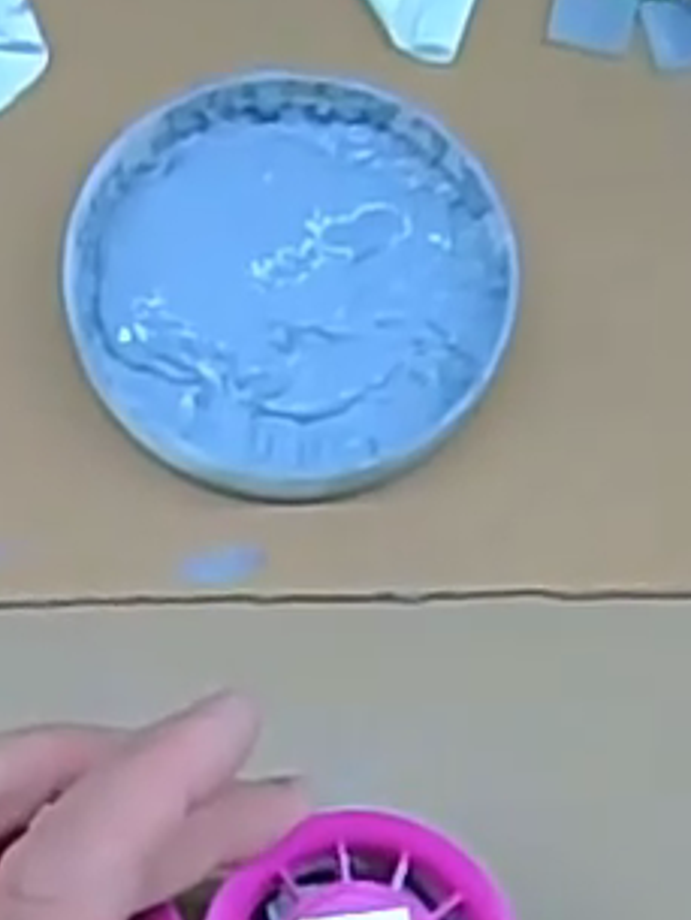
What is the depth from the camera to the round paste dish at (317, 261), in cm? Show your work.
Opposite edges: (62, 284), (518, 284)
Physical size across the view: about 10.5 cm
Size in pixels = 518 - 62 = 456 px
Focal length: about 1790 px
Distance from the camera = focal length * physical size / size in pixels = 1790 * 10.5 / 456 = 41.2 cm
